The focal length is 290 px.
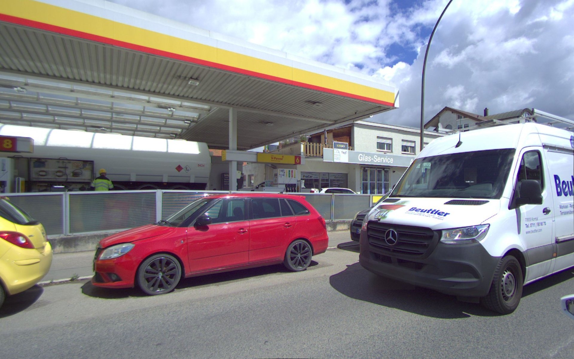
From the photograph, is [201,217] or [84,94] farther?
[84,94]

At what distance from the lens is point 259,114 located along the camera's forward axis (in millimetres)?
15944

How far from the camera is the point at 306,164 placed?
23372mm

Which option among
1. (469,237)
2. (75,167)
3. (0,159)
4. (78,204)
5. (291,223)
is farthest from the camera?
(75,167)

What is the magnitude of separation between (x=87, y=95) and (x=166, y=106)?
126 inches

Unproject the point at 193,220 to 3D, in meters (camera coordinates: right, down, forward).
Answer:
(-1.48, 0.57, 4.57)

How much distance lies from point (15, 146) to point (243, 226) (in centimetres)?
943

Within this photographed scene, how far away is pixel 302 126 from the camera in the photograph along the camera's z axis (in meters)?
19.1

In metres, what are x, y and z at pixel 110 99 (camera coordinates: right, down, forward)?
(-7.99, -3.55, 13.19)

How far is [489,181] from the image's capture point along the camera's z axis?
5377mm

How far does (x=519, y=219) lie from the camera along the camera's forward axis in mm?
3877

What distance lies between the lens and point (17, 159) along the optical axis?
10.6 m

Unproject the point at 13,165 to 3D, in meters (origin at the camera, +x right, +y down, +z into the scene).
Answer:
(-9.92, -0.57, 10.60)

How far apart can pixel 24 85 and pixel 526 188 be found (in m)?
15.9

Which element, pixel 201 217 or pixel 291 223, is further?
pixel 291 223

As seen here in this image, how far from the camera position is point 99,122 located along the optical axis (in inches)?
733

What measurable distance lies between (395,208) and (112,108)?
50.4ft

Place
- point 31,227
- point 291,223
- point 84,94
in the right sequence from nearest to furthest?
point 31,227, point 291,223, point 84,94

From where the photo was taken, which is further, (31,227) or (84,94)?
(84,94)

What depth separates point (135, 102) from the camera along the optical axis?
13.7 meters

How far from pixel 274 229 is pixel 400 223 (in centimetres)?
216

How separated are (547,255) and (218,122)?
1628 cm

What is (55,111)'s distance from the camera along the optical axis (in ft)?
51.1
